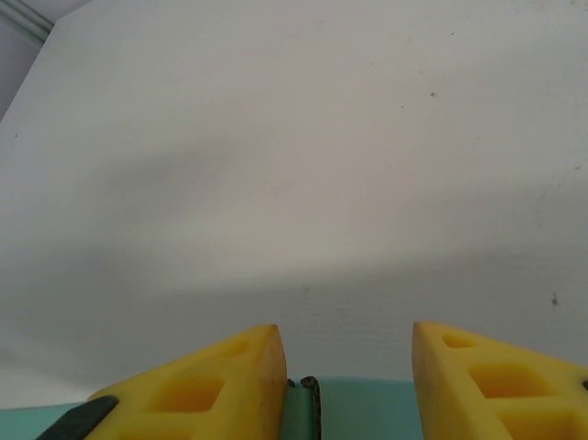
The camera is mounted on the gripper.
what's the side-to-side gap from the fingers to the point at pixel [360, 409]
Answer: 1.0cm right.
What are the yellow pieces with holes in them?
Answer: They look like the fingers of a gripper.
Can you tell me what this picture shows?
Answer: Two yellow gripper fingers reach in from the bottom of the view, in front of a plain, pale surface with a few dark specks and a mint-green strip along the lower edge.
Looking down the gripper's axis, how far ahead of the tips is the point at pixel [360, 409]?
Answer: 4.9cm.
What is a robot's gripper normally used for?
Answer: Grasping and holding things
